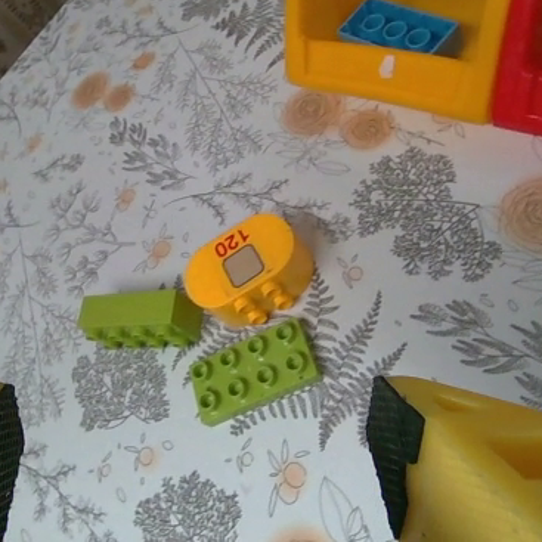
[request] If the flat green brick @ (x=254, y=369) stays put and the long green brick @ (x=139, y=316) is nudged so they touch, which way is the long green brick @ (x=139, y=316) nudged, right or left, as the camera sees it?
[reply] right
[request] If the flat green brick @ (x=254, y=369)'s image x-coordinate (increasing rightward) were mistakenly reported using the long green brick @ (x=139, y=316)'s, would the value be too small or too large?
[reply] too small
